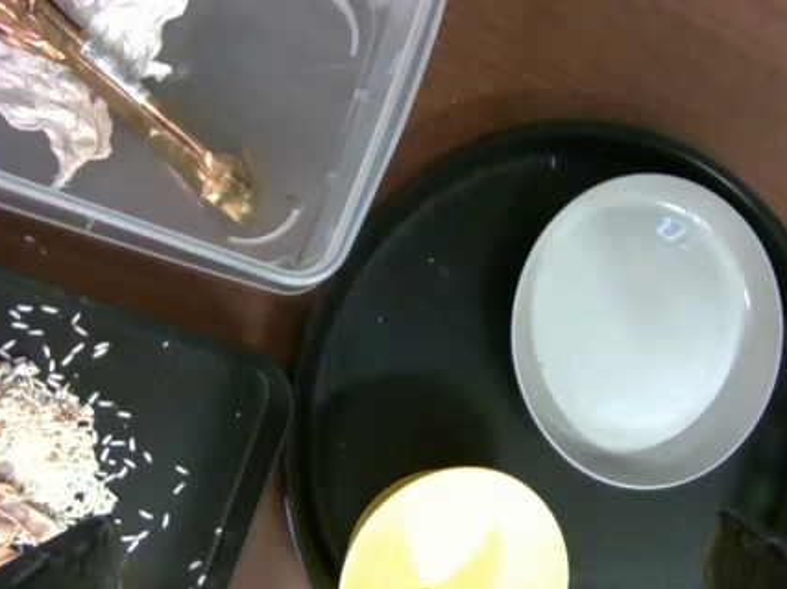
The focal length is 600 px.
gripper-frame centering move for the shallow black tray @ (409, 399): left by 0.3 in / down by 4.4 in
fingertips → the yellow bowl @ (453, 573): 10.6 in
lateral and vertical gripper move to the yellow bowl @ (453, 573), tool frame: right by 0.7 in / down by 7.9 in
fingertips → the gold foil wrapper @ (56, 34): 10.5 in
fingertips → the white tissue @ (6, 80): 11.7 in
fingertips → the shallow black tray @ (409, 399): 9.6 in
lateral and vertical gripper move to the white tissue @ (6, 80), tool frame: left by 7.4 in / up by 2.2 in
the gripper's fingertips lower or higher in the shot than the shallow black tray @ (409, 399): lower
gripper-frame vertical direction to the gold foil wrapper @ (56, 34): up
